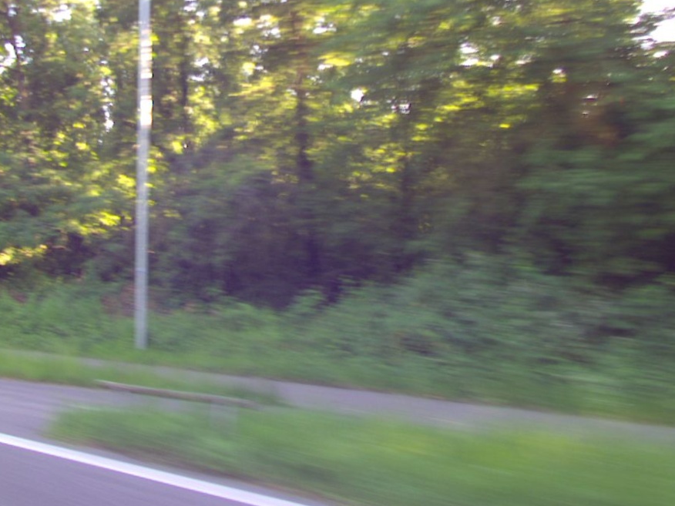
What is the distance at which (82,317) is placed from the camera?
56.7 feet

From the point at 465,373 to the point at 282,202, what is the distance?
6986 mm

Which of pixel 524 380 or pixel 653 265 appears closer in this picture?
pixel 524 380

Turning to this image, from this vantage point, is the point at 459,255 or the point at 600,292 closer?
the point at 600,292

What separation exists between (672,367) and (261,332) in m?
7.08

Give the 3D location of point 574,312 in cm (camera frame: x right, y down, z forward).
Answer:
(340, 85, 1246)

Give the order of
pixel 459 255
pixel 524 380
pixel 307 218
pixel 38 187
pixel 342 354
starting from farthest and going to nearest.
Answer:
pixel 38 187 > pixel 307 218 > pixel 459 255 > pixel 342 354 > pixel 524 380

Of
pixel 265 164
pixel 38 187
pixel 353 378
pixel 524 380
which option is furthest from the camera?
pixel 38 187

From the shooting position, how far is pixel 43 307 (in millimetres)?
18642

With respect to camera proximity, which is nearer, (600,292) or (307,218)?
(600,292)

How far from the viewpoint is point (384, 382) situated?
12.2 metres

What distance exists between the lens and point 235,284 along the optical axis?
2185 centimetres

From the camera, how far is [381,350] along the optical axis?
1352 cm

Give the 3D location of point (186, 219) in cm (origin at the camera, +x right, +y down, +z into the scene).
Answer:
(-435, -92, 2187)

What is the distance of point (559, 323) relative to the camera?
40.1 feet

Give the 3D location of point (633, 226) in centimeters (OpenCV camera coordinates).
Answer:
(433, -41, 1288)

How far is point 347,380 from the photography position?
12534mm

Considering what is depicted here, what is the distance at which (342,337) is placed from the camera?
46.5 ft

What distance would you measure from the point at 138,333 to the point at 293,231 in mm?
5086

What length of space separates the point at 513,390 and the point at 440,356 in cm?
166

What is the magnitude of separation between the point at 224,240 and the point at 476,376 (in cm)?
772

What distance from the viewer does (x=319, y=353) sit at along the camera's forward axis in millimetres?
14165

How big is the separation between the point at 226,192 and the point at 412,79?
5403 mm
